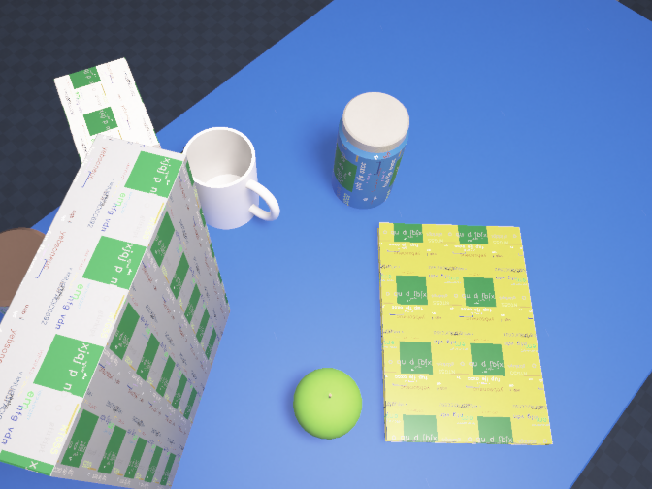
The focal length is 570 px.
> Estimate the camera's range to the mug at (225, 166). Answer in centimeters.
64.1
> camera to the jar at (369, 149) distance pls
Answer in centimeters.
54.6
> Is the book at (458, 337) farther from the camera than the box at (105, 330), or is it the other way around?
book
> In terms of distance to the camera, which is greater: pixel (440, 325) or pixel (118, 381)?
pixel (440, 325)
